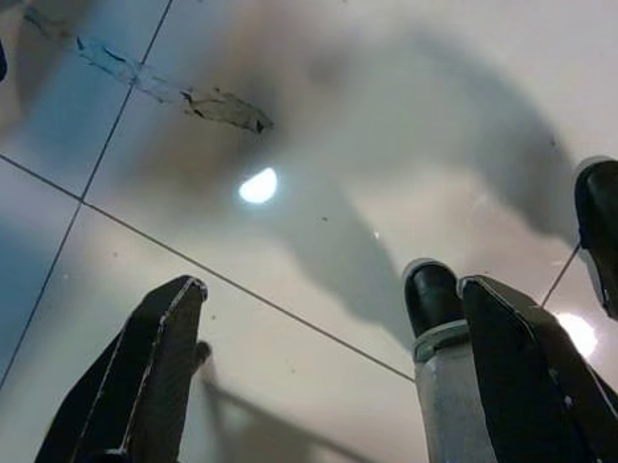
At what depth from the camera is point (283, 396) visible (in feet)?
2.23

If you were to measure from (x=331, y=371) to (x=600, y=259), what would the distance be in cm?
34.3

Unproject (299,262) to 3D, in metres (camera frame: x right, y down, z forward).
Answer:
(-0.013, 0.038, 0.667)

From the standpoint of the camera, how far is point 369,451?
67.7 cm

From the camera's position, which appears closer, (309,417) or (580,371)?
(580,371)

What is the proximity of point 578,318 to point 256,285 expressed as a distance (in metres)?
0.40

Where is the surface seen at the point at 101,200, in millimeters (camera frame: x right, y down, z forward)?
(-273, -41, 692)

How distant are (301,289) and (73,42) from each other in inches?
17.12

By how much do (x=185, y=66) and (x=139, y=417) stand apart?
0.65 meters

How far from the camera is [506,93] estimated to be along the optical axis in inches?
24.48

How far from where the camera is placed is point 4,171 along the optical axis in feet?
2.32

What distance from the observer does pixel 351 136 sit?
647 mm

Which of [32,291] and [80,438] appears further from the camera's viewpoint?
[32,291]

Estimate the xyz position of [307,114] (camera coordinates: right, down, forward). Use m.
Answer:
(-0.003, -0.143, 0.651)

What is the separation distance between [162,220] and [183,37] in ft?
0.76

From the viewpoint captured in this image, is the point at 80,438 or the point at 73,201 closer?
the point at 80,438

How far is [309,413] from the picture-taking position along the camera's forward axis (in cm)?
67.8

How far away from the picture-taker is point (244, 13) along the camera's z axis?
65.1 cm

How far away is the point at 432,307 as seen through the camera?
24.01 inches

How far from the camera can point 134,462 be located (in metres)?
0.07

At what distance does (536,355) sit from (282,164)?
0.59m
